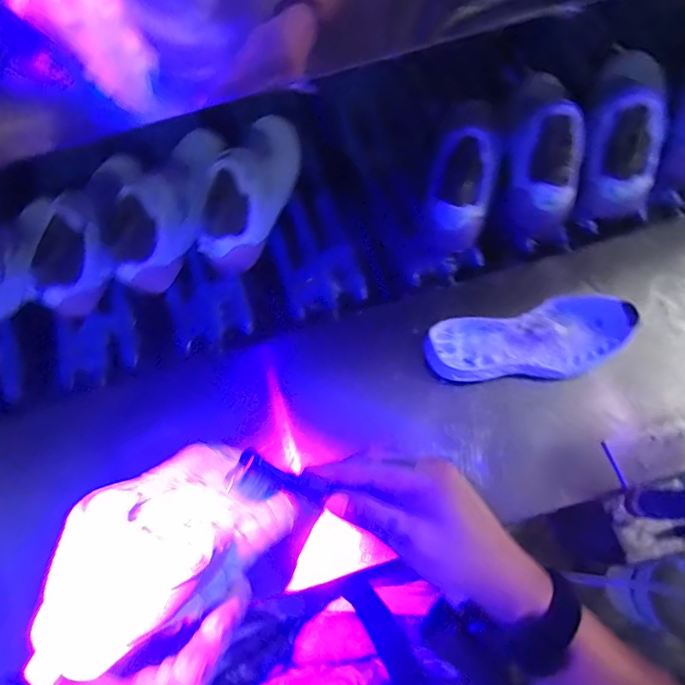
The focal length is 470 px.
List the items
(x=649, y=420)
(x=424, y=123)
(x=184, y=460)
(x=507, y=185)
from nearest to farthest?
(x=184, y=460) < (x=649, y=420) < (x=507, y=185) < (x=424, y=123)

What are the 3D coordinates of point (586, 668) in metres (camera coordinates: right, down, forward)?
(0.168, 0.226, 0.322)

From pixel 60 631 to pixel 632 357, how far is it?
51.8 centimetres

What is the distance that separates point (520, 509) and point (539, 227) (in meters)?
0.321

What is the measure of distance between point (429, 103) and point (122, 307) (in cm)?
51.7

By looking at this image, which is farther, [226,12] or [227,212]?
[226,12]

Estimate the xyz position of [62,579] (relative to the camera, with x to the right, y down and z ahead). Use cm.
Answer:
(-12.3, 10.5, 19.5)

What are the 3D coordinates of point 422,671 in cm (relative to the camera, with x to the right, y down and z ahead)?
(7.6, 31.8, 44.2)

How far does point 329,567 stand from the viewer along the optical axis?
416 millimetres

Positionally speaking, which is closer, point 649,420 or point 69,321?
point 649,420

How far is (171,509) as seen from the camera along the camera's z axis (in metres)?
0.234

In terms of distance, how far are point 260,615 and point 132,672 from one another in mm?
295

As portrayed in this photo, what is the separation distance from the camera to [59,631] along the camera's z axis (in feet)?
0.623

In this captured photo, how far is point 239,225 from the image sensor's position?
0.527m

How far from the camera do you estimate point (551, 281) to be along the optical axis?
1.702 ft

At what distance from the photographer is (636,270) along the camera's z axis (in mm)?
507

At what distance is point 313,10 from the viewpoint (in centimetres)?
49.0

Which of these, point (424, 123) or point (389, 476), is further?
point (424, 123)

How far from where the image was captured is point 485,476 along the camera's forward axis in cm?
44.0

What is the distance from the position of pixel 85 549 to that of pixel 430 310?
389 millimetres

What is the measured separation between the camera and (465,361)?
46.6cm

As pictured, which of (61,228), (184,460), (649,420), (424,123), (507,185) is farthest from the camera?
(424,123)

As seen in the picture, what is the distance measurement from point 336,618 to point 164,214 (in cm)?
48.6
